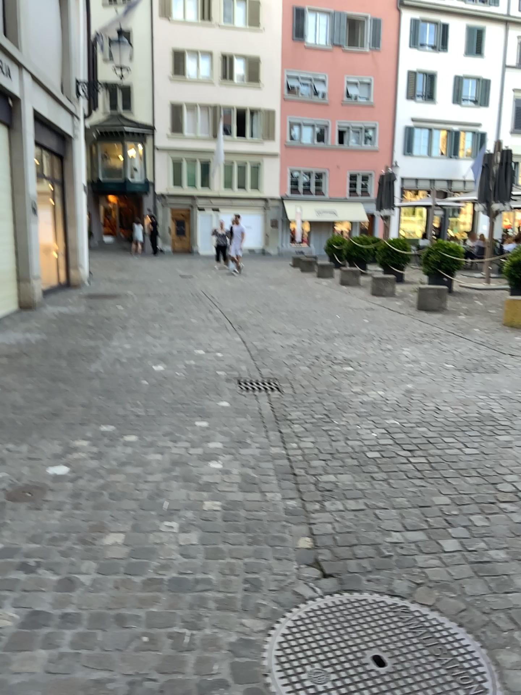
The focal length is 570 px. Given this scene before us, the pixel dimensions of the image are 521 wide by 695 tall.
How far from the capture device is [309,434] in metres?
3.84

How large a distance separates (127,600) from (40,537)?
2.00 feet

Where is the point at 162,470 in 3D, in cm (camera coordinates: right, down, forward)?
(-54, 72, 320)

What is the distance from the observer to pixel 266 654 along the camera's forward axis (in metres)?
1.83

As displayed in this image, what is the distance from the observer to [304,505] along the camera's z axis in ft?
9.32

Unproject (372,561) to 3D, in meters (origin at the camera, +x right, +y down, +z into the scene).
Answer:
(0.46, 0.91, 2.34)

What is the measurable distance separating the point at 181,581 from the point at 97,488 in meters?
0.92

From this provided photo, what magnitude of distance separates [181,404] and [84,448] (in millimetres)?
1055

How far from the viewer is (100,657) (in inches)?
69.6

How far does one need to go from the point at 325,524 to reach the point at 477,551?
2.16 ft

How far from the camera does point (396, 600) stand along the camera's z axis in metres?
2.11

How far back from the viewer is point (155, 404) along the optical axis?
4.36m

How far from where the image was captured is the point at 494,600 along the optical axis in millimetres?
2082

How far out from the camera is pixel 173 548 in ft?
7.87

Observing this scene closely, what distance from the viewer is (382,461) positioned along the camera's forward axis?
132 inches

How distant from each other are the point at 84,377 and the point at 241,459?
2055mm

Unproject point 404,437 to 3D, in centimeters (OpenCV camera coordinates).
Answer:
(95, 64, 376)

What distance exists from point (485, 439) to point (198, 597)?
2338 mm
